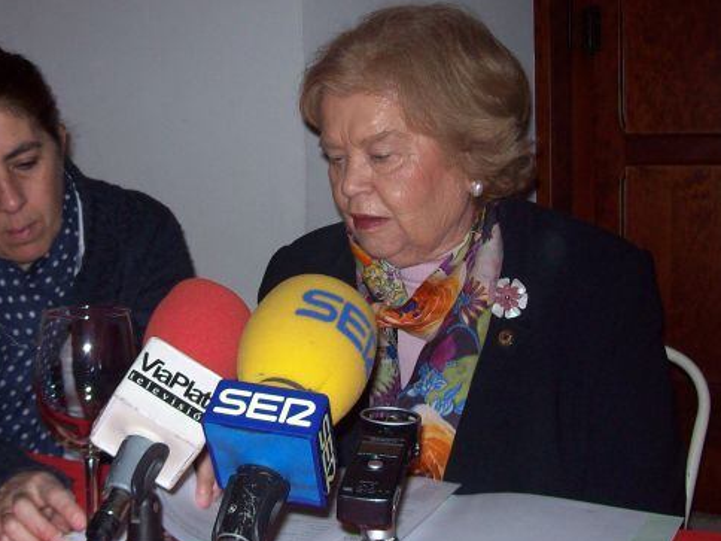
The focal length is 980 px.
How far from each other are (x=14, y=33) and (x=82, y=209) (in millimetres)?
964

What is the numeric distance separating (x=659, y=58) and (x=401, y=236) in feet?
6.91

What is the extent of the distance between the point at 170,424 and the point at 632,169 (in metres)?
2.99

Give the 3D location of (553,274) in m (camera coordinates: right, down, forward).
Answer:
(0.33, 0.01, 1.73)

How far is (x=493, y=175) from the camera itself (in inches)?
70.1

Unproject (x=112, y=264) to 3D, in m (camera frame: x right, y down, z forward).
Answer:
(-0.47, -0.01, 1.82)

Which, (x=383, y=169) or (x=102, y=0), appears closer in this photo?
(x=383, y=169)

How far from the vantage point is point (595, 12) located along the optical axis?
351 centimetres

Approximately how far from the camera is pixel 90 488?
1.04 meters

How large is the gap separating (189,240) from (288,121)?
40 cm

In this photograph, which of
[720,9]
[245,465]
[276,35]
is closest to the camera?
[245,465]

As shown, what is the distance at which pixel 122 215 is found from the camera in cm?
189

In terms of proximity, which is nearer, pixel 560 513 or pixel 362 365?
pixel 362 365

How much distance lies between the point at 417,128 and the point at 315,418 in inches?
41.2

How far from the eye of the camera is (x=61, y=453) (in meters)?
1.75

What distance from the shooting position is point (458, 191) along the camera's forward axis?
1763 millimetres

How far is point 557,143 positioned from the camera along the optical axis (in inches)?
139

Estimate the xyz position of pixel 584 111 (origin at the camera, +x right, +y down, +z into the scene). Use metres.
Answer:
(0.80, -0.57, 3.60)

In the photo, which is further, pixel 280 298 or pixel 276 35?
pixel 276 35

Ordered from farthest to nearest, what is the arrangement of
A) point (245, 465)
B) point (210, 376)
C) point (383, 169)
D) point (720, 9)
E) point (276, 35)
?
point (720, 9) → point (276, 35) → point (383, 169) → point (210, 376) → point (245, 465)

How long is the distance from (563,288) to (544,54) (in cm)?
195

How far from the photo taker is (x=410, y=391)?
1747mm

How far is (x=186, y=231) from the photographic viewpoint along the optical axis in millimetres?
2415
